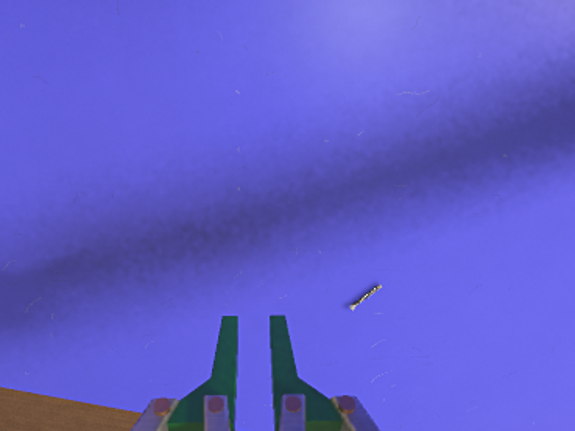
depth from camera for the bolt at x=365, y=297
267 millimeters
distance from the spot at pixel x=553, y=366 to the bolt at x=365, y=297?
160 millimeters
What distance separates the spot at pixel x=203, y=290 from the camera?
263 millimeters
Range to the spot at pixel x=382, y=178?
227 millimeters
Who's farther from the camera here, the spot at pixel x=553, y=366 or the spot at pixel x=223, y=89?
The spot at pixel x=553, y=366
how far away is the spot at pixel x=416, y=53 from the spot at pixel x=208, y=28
102 millimeters
